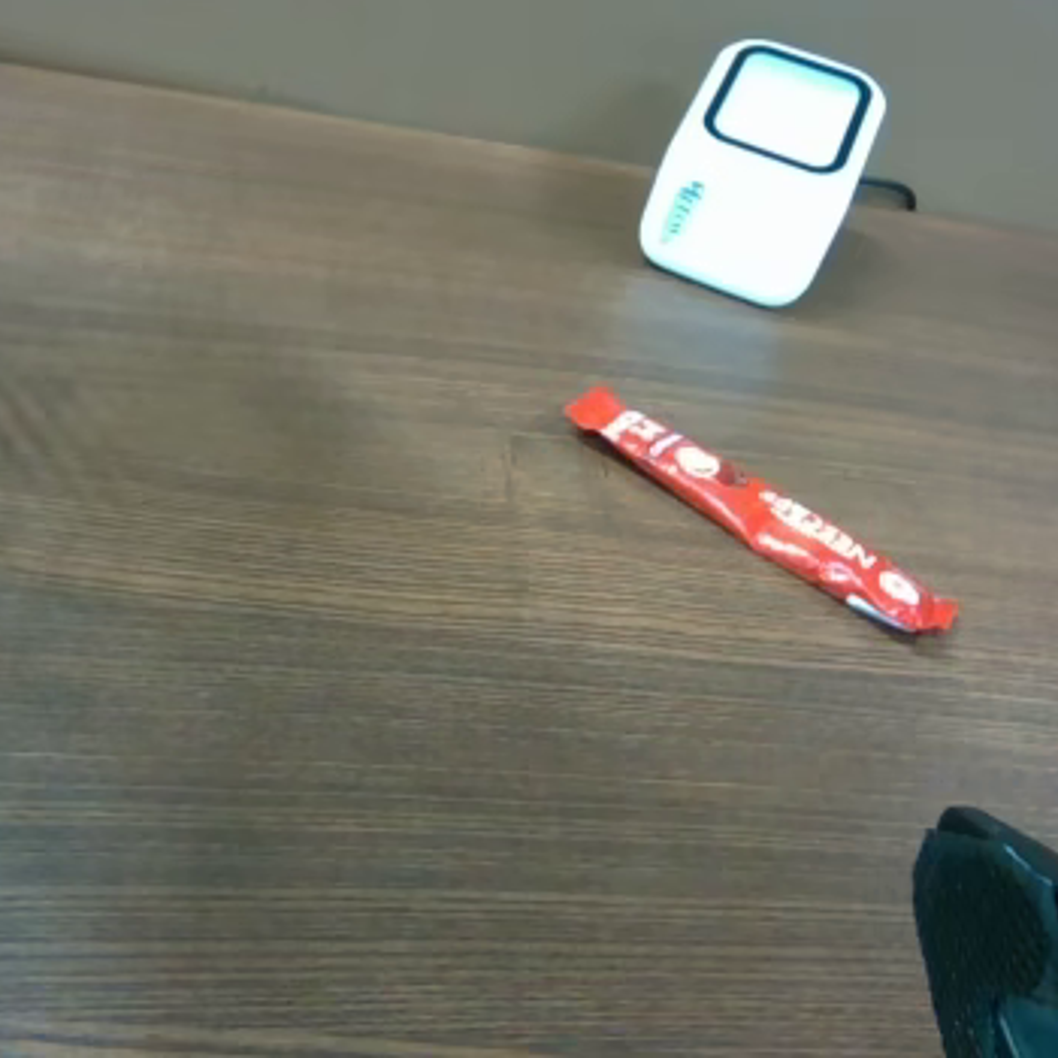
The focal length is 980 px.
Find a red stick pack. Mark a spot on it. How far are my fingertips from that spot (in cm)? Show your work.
Where the fingertips would meet: pixel (427, 864), depth ≈ 9.5 cm
Red stick pack: pixel (778, 527), depth ≈ 35.7 cm
Forward = object depth - fingertip depth = 35.7 - 9.5 = 26.2 cm
Right of the fingertips ≈ 12.5 cm
Down from the fingertips ≈ -3.0 cm
Total distance = √(forward² + right² + down²) = √(26.2² + 12.5² + (-3.0)²) = 29.2 cm
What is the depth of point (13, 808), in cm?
24.1
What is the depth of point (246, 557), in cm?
31.4
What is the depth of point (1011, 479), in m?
0.422
